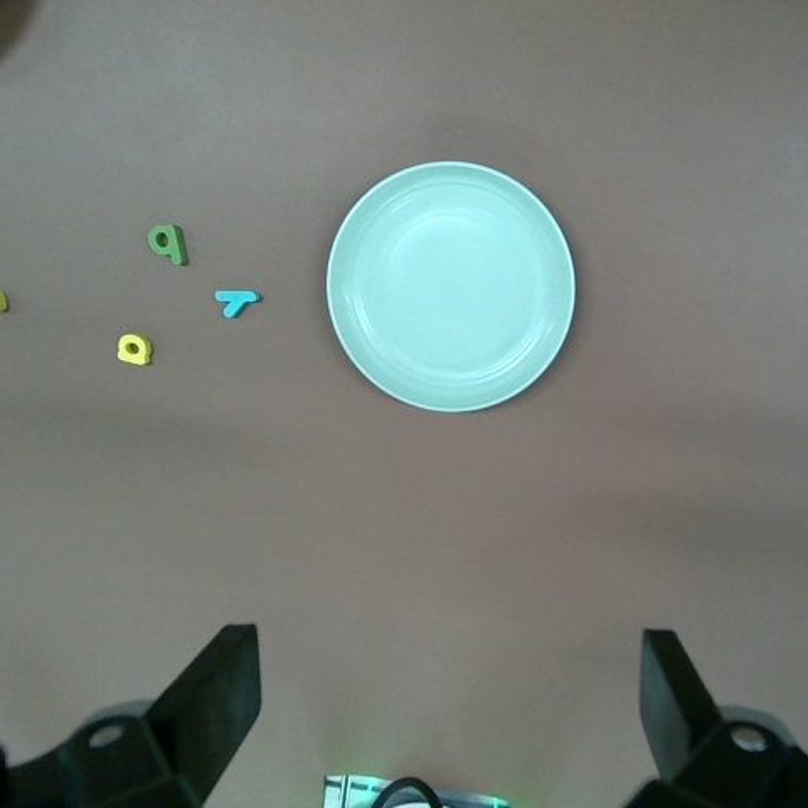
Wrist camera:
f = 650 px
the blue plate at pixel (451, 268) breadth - 198 mm
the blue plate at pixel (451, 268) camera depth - 537 mm
